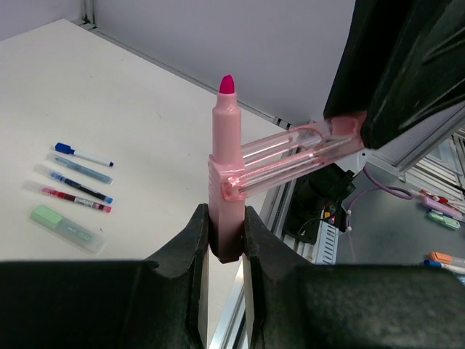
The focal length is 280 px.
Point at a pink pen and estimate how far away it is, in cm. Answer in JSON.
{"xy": [225, 161], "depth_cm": 10.9}
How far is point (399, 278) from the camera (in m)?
0.035
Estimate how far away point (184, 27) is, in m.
0.777
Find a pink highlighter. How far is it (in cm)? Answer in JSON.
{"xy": [243, 171], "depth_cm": 10.9}
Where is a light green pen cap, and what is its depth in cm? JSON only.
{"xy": [42, 214], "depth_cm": 42.1}
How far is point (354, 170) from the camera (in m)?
0.483
